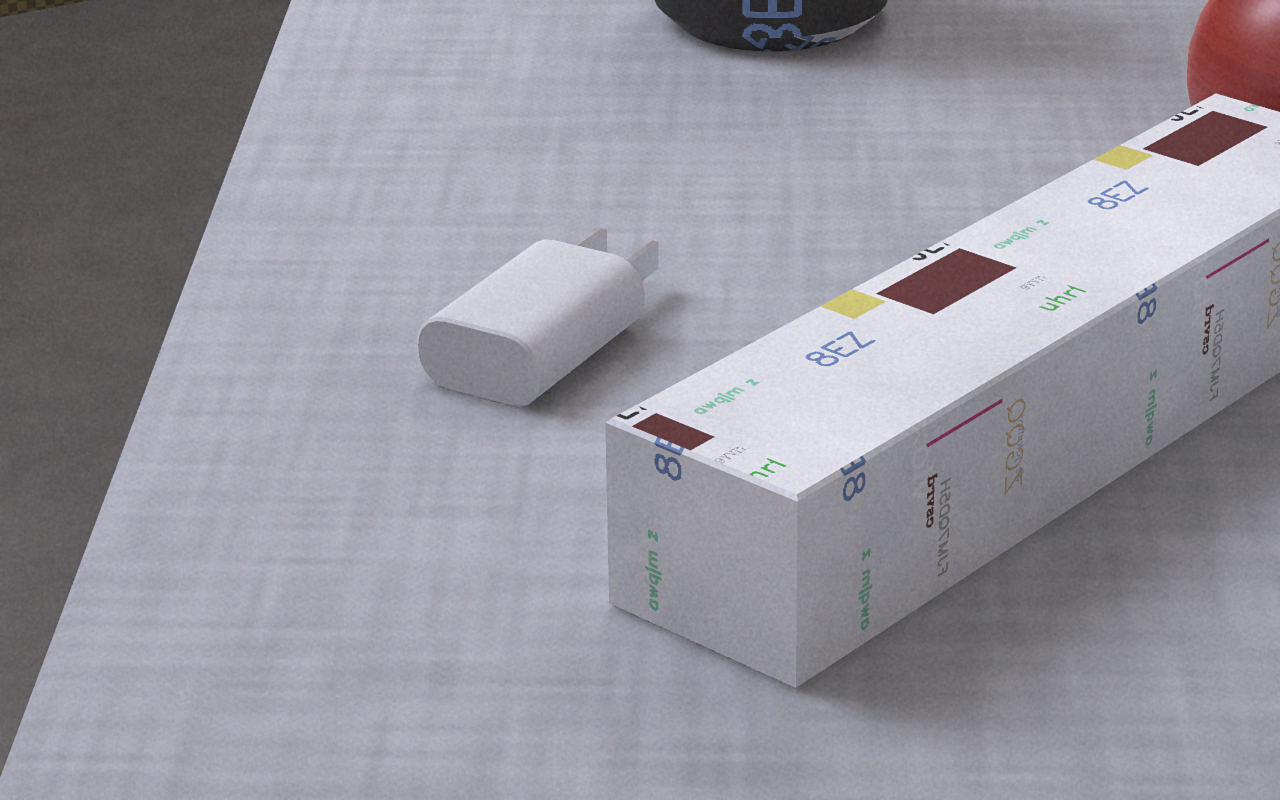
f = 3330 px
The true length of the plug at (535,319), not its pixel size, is 4.8 centimetres.
